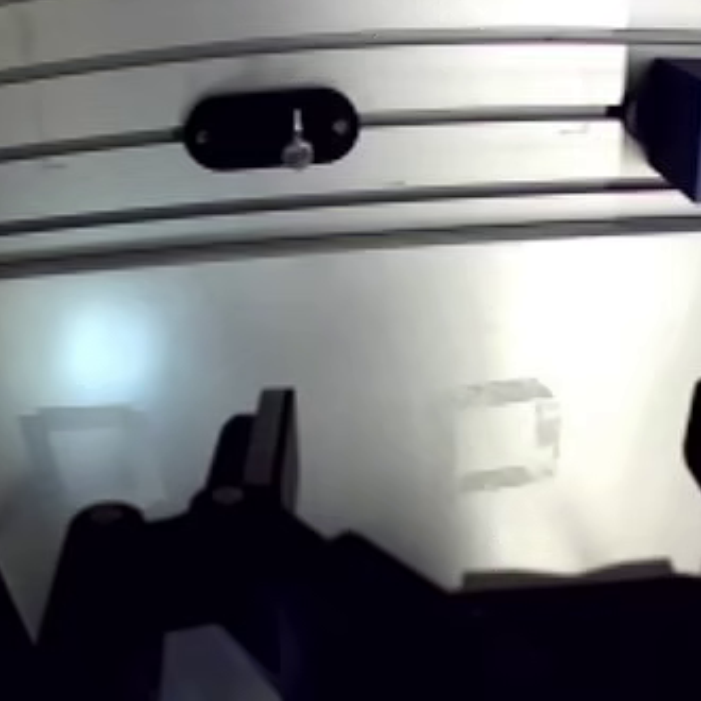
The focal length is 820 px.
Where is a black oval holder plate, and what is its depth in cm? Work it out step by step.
Position in the image: (241, 122)
Endpoints: (183, 136), (357, 123)
Apparent span = √((357 - 183)² + (136 - 123)²) = 174 px
Actual span ≈ 10.3 cm
Depth = focal length · actual span / apparent span = 820 · 10.3 / 174 = 48.5 cm
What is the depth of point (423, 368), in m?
0.555
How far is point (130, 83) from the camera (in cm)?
46.3
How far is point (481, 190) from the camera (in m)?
0.514
